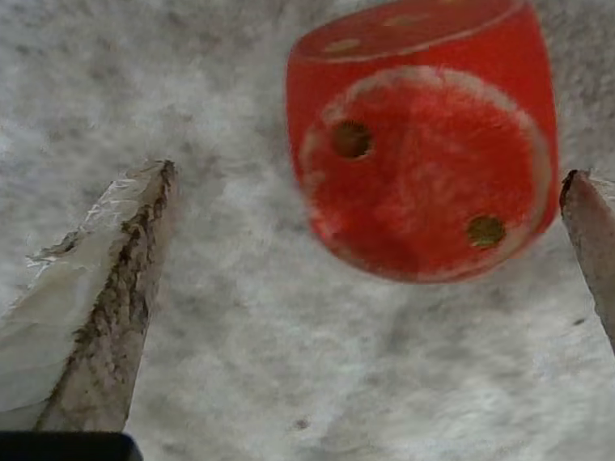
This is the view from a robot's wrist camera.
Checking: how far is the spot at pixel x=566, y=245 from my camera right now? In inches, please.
roughly 5.9 in
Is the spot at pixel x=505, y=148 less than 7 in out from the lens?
yes
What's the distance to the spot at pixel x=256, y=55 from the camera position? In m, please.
roughly 0.140 m
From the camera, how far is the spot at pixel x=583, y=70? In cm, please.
roughly 12.4 cm
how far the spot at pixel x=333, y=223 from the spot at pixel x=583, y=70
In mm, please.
roughly 76 mm
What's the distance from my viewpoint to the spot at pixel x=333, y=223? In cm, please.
roughly 10.0 cm
